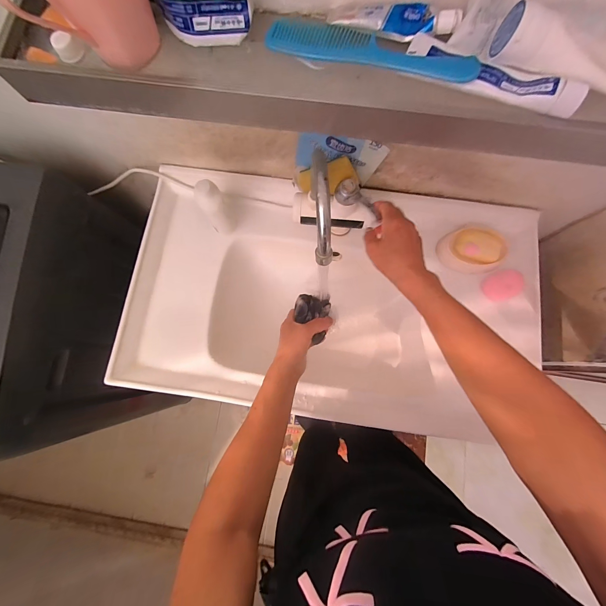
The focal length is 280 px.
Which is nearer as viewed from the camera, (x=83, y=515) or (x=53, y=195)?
(x=53, y=195)

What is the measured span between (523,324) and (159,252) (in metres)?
0.74

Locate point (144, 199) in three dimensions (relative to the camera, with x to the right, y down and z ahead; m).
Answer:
(-0.405, -0.264, 0.712)

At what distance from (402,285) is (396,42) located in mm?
257

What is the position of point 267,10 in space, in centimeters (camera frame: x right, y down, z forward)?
(-3.8, -31.7, 30.2)

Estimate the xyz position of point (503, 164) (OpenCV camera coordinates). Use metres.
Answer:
(0.330, -0.228, 0.459)

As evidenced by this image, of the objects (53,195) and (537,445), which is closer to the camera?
(537,445)

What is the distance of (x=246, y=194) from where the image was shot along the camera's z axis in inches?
22.85

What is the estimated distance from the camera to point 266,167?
56.2cm

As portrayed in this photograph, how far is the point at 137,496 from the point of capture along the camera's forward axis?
1228 mm

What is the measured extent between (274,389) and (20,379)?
1.577 ft

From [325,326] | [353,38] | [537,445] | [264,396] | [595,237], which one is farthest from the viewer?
[595,237]

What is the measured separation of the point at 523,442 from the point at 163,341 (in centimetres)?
58.2

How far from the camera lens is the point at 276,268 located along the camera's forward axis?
2.097 ft

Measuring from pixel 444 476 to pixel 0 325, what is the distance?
55.20 inches

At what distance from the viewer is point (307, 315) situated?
470 mm

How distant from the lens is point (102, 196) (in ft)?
2.08

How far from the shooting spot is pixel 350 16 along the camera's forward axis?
0.912 feet

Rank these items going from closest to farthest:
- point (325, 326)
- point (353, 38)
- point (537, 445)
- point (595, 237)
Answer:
point (537, 445) → point (353, 38) → point (325, 326) → point (595, 237)

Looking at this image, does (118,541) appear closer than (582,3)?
No

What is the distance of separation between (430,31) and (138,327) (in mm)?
619

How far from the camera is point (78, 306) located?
0.60 metres

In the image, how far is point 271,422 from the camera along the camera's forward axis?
15.02 inches
